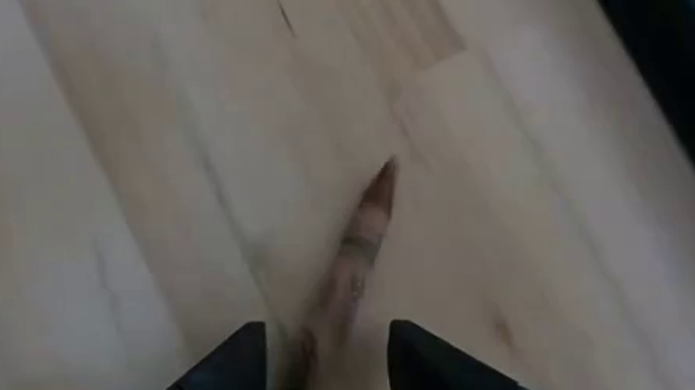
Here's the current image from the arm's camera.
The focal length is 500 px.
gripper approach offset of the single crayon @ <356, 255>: 12 mm.
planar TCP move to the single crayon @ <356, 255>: Right by 7 mm, then up by 15 mm.
